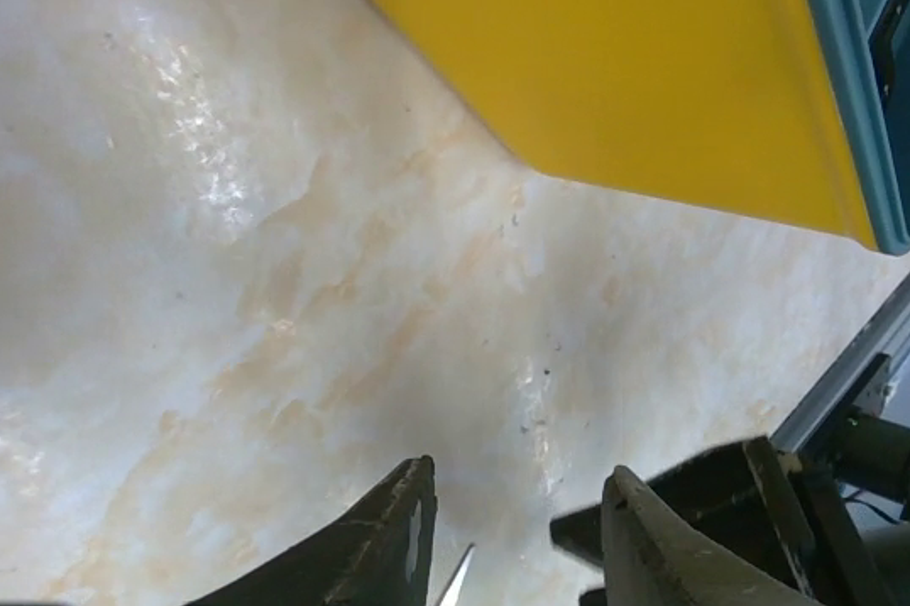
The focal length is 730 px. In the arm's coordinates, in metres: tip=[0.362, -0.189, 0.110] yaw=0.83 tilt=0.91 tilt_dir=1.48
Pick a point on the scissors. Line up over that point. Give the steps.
Scissors: pixel (449, 600)
Where the gripper would land: (276, 372)
Error right in the picture ≈ 0.069 m
Error up in the picture ≈ -0.121 m
Picture right, in the arm's axes = (cos(yaw), sin(yaw)) = (cos(0.83), sin(0.83)) = (0.675, 0.738)
Picture up, in the arm's axes = (-sin(yaw), cos(yaw)) = (-0.738, 0.675)
Move = error right * picture right + error up * picture up = 0.069 * (0.675, 0.738) + (-0.121) * (-0.738, 0.675) = (0.136, -0.031) m
Goal = tip + move = (0.362, -0.189) + (0.136, -0.031) = (0.498, -0.220) m
Length of the move = sqrt(0.136^2 + (-0.031)^2) = 0.139 m
Lined up before moving (within 0.02 m)? 0.139 >= 0.02, so no
